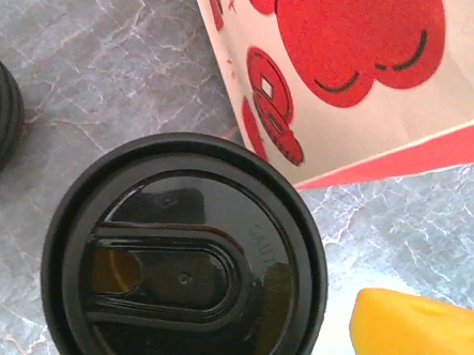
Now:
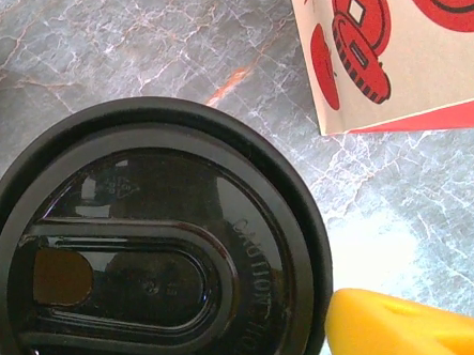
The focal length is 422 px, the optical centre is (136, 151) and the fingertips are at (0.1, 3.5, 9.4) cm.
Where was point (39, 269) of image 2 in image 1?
[97, 265]
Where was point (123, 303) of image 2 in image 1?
[164, 290]
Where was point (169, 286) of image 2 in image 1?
[200, 277]
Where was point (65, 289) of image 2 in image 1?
[118, 280]
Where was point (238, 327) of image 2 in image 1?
[253, 310]
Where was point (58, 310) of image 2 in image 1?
[112, 297]
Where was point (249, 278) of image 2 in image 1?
[262, 270]
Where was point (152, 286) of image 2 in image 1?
[187, 278]
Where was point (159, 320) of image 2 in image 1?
[193, 304]
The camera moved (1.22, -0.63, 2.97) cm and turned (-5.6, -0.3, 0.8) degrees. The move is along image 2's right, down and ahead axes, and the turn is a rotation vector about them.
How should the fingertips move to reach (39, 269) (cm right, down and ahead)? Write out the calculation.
Same point in image 1: (97, 265)
Lens distortion: small
Without the rotation = (97, 265) rotated by (5.6, 0.3, -0.8) degrees = (101, 222)
Shift in x = 101 - 39 = 62 px
Pixels from centre = 101 - 136 = -35 px
Depth = (focal length × move right - pixels from centre × move ahead) / shift = (422 × 1.22 - (-35) × 2.97) / 62 = (514.84 - (-103.95)) / 62 = 618.79 / 62 = 10.0 cm
Right of the camera = (x - centre x) × depth / focal length = (39 - 136) × 10.0 / 422 = -2.3 cm
Down from the camera = (y - centre y) × depth / focal length = (269 - 151) × 10.0 / 422 = 2.8 cm
From the fingertips = (right, down, depth) - fingertips = (-2.3, 2.8, 10.0) - (0.1, 3.5, 9.4) = (-2.4, -0.7, 0.6) cm
Would the fingertips close on that exact spot? maybe
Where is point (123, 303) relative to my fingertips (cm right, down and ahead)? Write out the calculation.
Same point in image 1: (164, 290)
Lens distortion: small
Without the rotation = (164, 290) rotated by (5.6, 0.3, -0.8) degrees = (167, 245)
Shift in y = 245 - 303 = -58 px
Pixels from centre = 245 - 151 = 94 px
Depth = (focal length × move down - pixels from centre × move ahead) / shift = (422 × (-0.63) - 94 × 2.97) / (-58) = (-265.86 - 279.18) / (-58) = -545.04 / (-58) = 9.4 cm
Right of the camera = (x - centre x) × depth / focal length = (123 - 136) × 9.4 / 422 = -0.3 cm
Down from the camera = (y - centre y) × depth / focal length = (303 - 151) × 9.4 / 422 = 3.4 cm
From the fingertips = (right, down, depth) - fingertips = (-0.3, 3.4, 9.4) - (0.1, 3.5, 9.4) = (-0.4, -0.1, 0.0) cm
Would the fingertips close on that exact spot? yes
